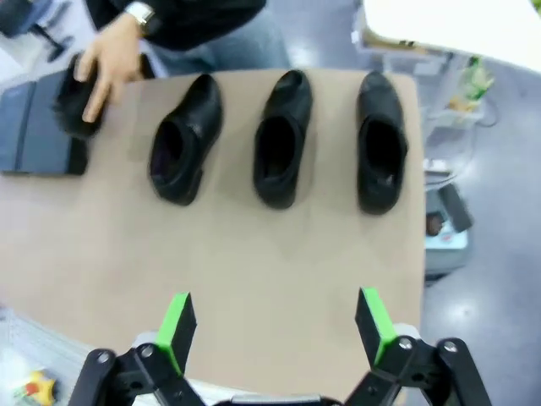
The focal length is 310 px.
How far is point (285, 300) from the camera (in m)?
0.46
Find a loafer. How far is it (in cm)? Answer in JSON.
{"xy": [382, 141], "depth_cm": 44.7}
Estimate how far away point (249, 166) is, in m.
0.53
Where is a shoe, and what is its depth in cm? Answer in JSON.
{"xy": [281, 134], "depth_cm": 48.2}
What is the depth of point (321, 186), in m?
0.50
